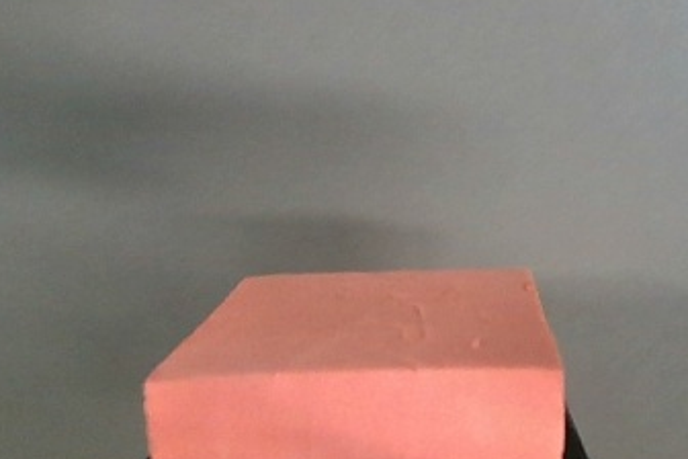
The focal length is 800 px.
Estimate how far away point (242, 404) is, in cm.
10.9
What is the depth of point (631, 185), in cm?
24.3
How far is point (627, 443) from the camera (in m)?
0.251
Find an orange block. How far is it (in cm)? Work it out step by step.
Location: (355, 431)
Endpoints: (150, 443), (562, 443)
Span in pixels = 562 − 150 = 412 px
Actual span ≈ 5.8 cm
Depth = focal length × actual span ÷ span in pixels = 800 × 5.8 ÷ 412 = 11.3 cm
